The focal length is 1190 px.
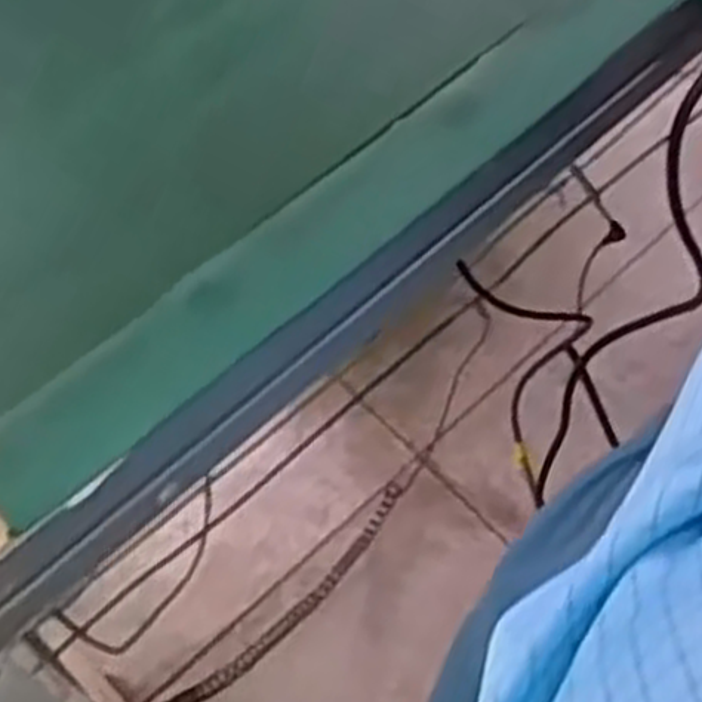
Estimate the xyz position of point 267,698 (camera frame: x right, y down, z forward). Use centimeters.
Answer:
(-7.3, 30.8, 111.9)

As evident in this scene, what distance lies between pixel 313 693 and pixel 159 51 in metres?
0.740

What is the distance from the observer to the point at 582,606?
16.6cm

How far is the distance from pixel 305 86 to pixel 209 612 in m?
0.708

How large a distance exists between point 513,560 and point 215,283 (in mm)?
278

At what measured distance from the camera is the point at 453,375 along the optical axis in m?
1.230

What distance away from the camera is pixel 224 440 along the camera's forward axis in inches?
18.96

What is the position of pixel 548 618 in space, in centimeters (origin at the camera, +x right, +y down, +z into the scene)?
(2.7, 3.7, 16.7)

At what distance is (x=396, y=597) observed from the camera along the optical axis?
1.162m

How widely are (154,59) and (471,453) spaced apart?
76.5 cm

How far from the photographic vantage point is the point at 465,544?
1.173 meters

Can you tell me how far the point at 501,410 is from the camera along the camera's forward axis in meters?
1.234

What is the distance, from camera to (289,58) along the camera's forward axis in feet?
1.831

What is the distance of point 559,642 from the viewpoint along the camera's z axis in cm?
16.6

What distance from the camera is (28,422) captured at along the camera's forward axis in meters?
0.447

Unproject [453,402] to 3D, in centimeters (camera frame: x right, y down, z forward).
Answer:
(10.7, 5.1, 123.3)
